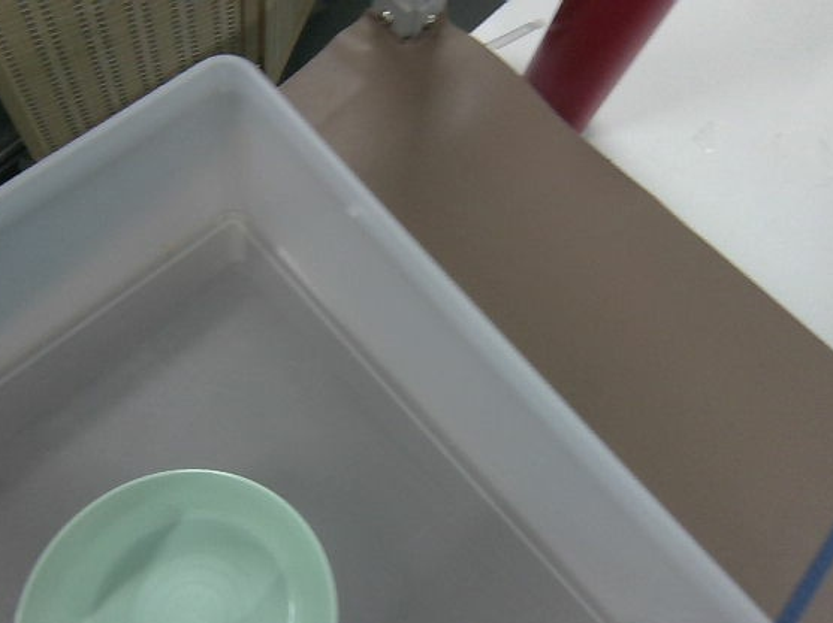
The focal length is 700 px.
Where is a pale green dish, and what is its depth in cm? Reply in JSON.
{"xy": [174, 604], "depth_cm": 31.0}
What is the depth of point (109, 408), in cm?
33.1
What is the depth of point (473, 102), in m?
0.415
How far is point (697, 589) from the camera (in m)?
0.265
